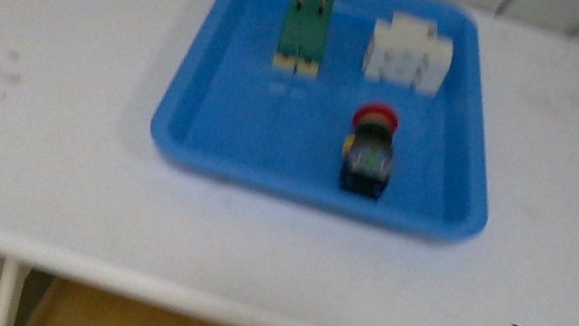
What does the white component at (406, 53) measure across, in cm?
7.7 centimetres.

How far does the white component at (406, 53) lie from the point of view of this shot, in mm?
506 millimetres.

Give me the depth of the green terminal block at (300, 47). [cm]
49.4 centimetres.

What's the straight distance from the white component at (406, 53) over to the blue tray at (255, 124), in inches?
6.5 inches.

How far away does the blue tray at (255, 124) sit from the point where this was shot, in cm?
46.6 centimetres.

